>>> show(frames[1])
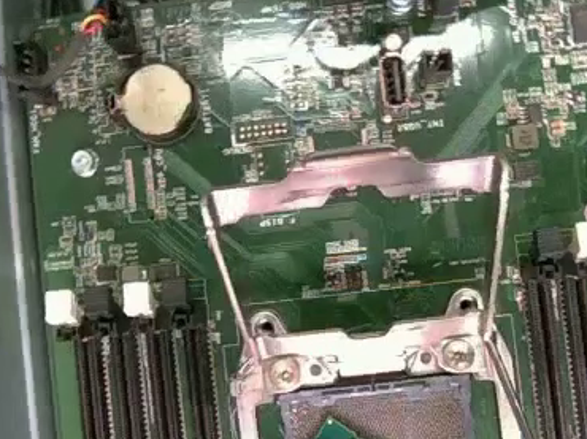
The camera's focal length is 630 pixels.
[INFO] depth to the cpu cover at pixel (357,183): 17.7 centimeters
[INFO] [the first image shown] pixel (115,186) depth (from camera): 18.3 centimeters
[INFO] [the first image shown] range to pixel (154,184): 18.3 centimeters
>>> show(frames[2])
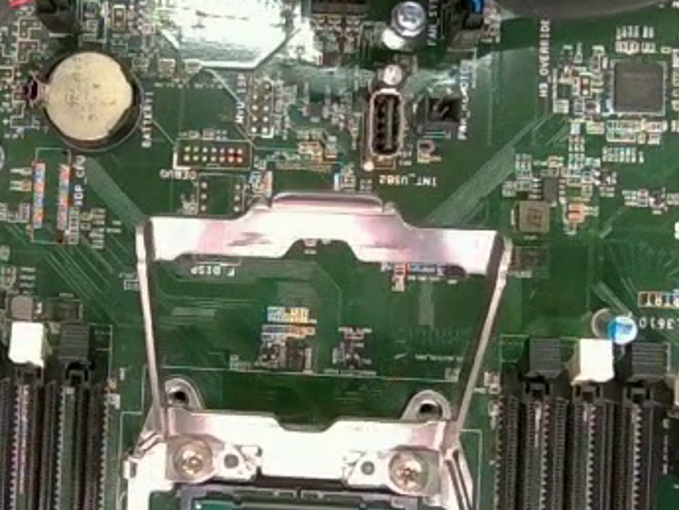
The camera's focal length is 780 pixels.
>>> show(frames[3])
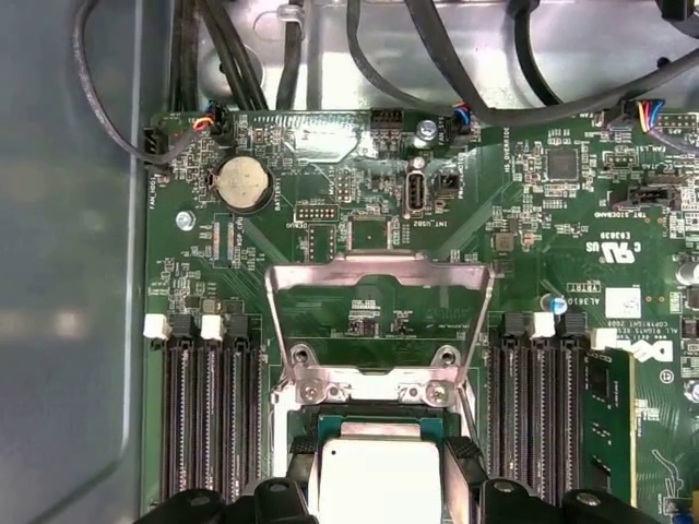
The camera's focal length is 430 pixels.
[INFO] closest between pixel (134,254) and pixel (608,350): pixel (608,350)
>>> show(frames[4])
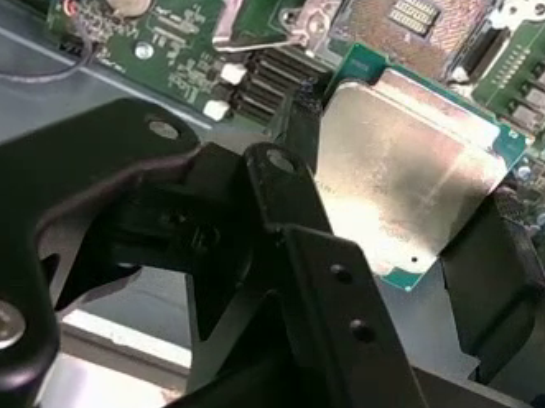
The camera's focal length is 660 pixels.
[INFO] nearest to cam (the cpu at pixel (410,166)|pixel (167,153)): pixel (167,153)
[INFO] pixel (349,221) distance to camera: 15.4 centimeters
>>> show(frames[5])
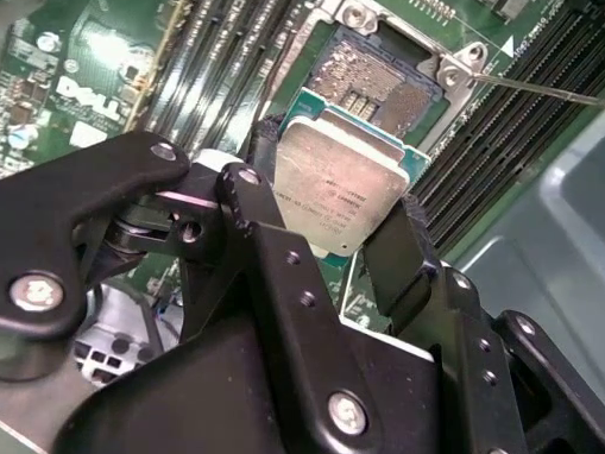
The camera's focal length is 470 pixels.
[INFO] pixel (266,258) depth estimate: 8.5 centimeters
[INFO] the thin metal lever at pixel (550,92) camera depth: 14.5 centimeters
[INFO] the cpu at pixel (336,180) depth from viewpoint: 14.8 centimeters
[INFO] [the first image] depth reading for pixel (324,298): 17.6 centimeters
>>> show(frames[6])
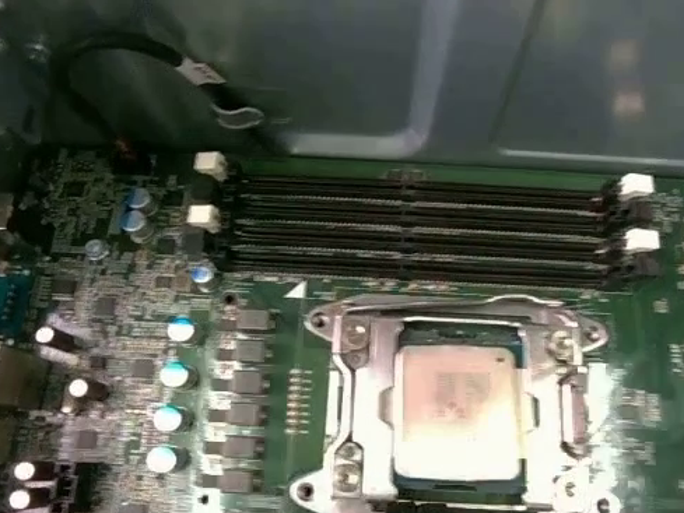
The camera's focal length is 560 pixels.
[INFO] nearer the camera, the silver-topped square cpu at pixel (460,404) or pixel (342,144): the silver-topped square cpu at pixel (460,404)
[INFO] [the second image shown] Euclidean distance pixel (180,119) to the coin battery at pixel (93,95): 2.0 centimeters
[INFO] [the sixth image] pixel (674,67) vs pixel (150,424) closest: pixel (674,67)
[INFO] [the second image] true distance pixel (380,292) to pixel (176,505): 6.5 centimeters
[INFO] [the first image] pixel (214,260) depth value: 17.9 centimeters
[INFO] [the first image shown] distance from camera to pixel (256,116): 18.1 centimeters
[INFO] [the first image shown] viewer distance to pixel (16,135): 16.9 centimeters
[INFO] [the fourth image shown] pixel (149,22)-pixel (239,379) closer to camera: pixel (239,379)
